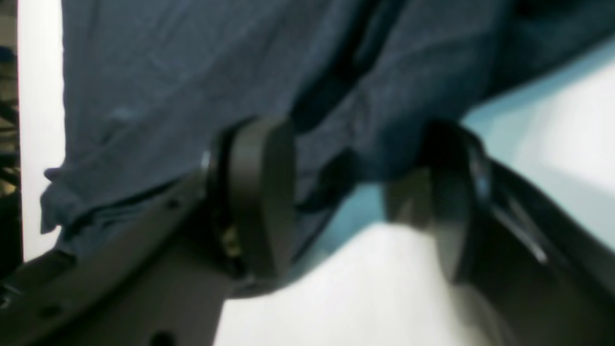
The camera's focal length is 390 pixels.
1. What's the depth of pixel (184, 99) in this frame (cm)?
Roughly 23.3 cm.
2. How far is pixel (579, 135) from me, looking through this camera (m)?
Roughly 0.097 m.
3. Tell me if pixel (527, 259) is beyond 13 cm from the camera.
No.
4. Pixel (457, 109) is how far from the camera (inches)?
Roughly 4.1 in.
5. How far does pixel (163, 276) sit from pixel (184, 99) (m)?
Roughly 0.176 m.
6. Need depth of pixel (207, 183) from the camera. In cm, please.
Roughly 8.9 cm.
